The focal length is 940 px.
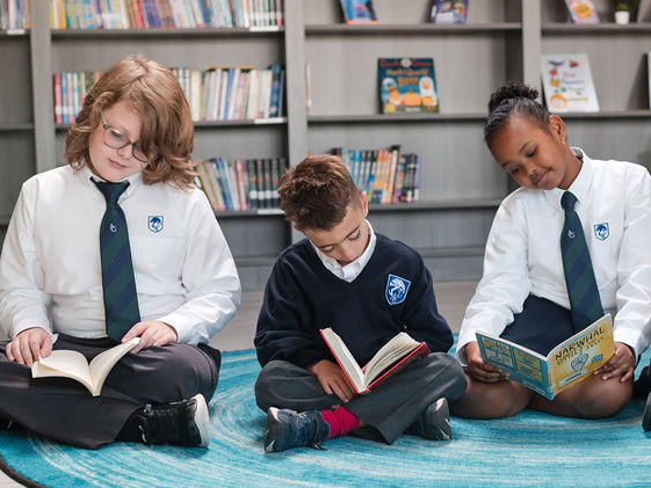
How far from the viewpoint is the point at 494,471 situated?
5.73 ft

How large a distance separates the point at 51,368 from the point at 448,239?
9.79 ft

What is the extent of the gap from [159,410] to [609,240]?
3.60 ft

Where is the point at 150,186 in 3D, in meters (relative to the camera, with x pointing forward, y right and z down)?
(2.17, -0.41, -0.13)

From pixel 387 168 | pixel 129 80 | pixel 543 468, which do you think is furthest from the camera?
pixel 387 168

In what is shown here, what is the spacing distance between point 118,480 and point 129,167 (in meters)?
0.72

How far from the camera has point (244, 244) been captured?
445 centimetres

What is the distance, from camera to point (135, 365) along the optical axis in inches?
77.5

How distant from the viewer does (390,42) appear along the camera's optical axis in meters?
4.43

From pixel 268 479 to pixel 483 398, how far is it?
0.58 meters

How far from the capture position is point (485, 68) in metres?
4.52

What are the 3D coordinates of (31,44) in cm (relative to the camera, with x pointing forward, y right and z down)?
(392, -123, -84)

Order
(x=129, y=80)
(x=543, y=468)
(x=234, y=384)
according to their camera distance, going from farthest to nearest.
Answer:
(x=234, y=384)
(x=129, y=80)
(x=543, y=468)

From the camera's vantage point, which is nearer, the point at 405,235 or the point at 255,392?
the point at 255,392

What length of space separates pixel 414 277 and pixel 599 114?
2.62 m

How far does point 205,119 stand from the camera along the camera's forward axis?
13.6 ft

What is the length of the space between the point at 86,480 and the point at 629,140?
3643 mm

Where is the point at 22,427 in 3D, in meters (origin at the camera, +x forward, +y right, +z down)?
(2.11, -0.67, 0.40)

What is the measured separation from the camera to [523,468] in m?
1.76

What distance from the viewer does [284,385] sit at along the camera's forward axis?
2.01 m

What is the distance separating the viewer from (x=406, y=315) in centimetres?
205

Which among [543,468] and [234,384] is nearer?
[543,468]

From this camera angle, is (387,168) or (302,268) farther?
(387,168)
